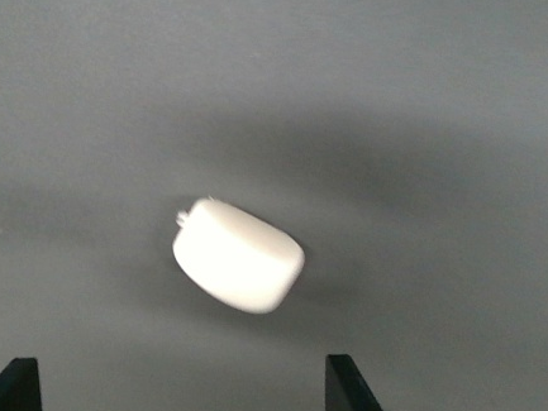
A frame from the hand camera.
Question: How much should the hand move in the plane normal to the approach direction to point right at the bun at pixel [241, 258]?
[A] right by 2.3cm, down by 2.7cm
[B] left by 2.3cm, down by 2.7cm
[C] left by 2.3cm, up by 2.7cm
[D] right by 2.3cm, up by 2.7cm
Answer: D

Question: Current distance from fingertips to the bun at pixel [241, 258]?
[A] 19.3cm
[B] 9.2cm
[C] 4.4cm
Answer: B

